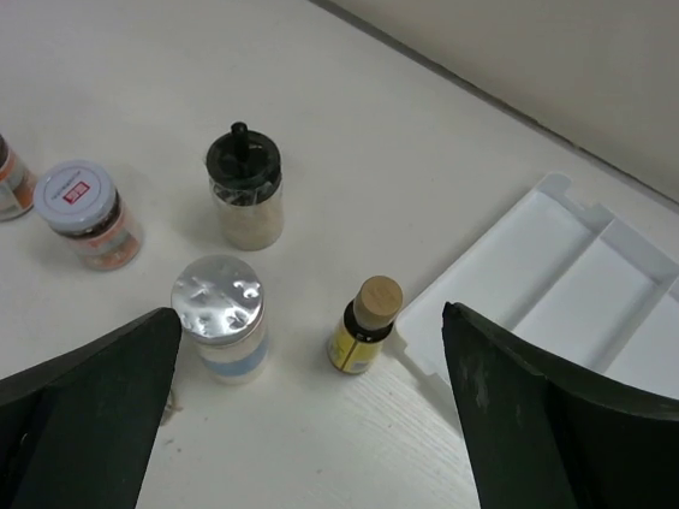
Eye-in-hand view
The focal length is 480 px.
Which one is more in the foreground, the point at (x=553, y=22) or the point at (x=180, y=497)? Reply in plain English. Answer: I'd say the point at (x=180, y=497).
What's the distance from my viewpoint to the point at (x=591, y=136), in millimeters? Reply in plain English. Answer: It's roughly 578mm from the lens.
Is a black-capped jar in the frame? (Y/N) Answer: Y
